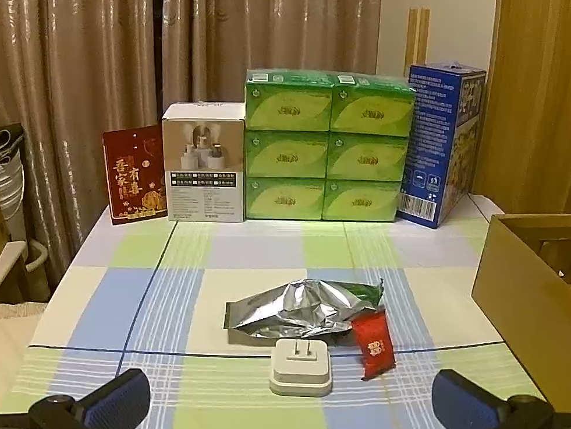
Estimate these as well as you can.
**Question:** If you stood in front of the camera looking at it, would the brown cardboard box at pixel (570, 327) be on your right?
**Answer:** No

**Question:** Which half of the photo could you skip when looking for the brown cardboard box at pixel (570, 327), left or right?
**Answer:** Left

